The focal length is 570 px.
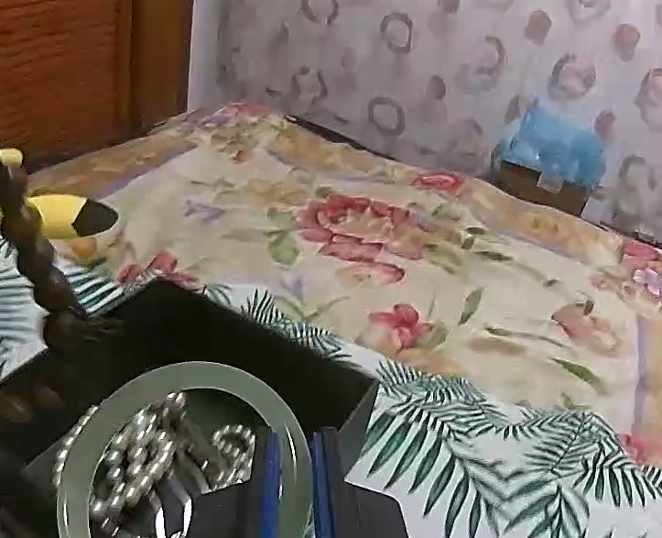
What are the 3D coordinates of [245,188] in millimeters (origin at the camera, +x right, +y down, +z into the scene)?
(-180, -173, 1189)

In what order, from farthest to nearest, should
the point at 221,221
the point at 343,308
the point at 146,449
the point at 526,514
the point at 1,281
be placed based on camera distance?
the point at 221,221, the point at 343,308, the point at 1,281, the point at 526,514, the point at 146,449

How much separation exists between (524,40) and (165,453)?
1889mm

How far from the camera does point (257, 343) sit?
26.0 centimetres

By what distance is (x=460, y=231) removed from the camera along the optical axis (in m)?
1.140

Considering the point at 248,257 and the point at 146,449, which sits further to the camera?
the point at 248,257

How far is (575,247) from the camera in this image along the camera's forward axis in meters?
1.155

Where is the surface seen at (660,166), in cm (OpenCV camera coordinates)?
(112.7, -36.5, 167.4)

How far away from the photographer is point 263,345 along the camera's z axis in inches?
10.20

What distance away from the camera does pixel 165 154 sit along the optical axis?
1171mm

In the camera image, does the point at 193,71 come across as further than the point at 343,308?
Yes

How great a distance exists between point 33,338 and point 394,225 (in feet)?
2.889

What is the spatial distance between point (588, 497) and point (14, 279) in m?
0.388

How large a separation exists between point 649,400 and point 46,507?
2.816 feet

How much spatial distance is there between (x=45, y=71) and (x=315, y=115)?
1266 millimetres

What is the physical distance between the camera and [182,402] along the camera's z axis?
0.254 metres

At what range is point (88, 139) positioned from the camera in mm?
1240

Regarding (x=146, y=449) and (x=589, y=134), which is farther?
(x=589, y=134)

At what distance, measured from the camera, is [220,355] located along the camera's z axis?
272 mm

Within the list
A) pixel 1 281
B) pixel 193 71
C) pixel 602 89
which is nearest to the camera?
pixel 1 281

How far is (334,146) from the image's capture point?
4.629 ft

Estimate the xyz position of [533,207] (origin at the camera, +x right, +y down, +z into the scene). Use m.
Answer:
(0.476, -0.148, 1.268)

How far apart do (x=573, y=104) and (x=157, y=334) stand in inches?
72.61
